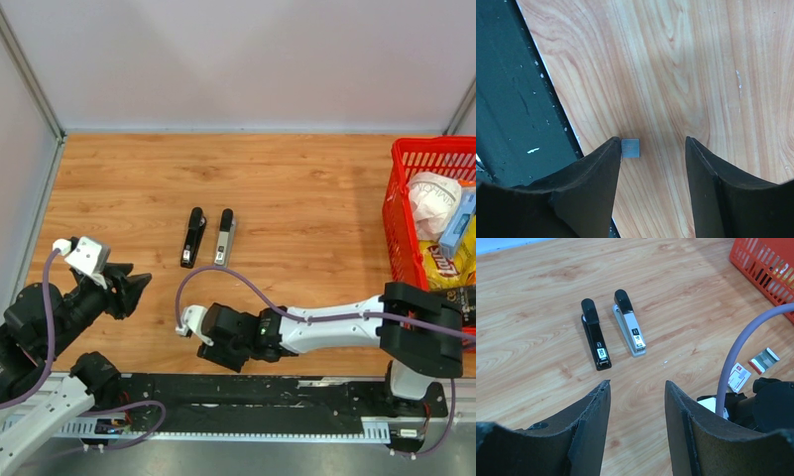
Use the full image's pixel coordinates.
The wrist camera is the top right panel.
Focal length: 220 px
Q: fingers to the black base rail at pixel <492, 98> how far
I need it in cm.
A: 10.1 centimeters
